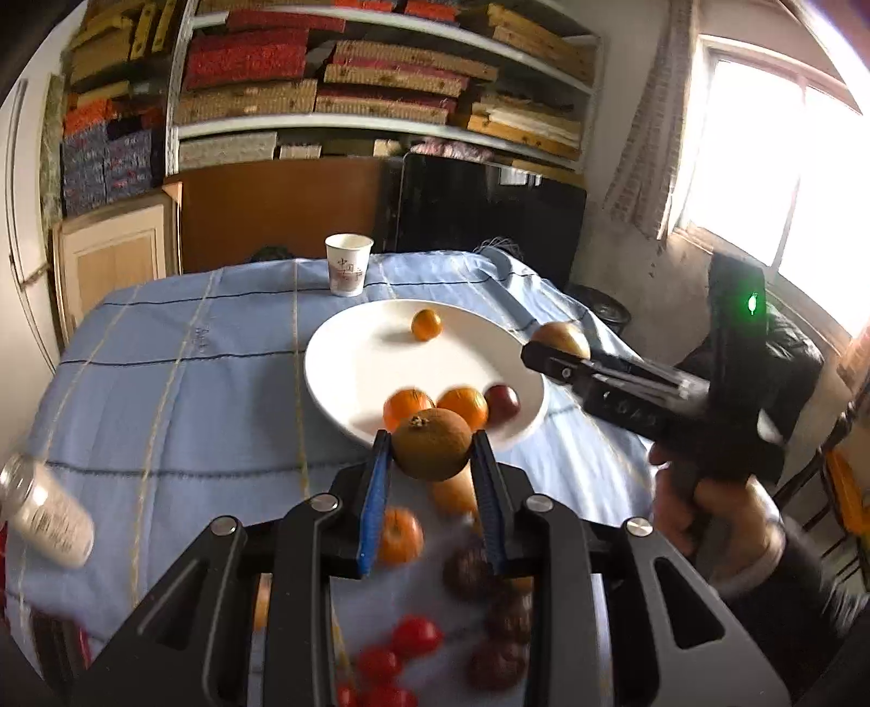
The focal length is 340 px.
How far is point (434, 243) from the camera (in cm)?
133.3
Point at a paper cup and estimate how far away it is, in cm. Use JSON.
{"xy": [348, 251], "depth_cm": 46.0}
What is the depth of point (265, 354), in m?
0.37
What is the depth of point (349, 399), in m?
0.33
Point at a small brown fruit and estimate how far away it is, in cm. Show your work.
Position in the image: (433, 442)
Edge pixels: (392, 444), (470, 444)
Apparent size = 470 - 392 = 78 px
Actual size ≈ 2.7 cm
Depth = focal length · actual size / apparent size = 340 · 2.7 / 78 = 11.8 cm
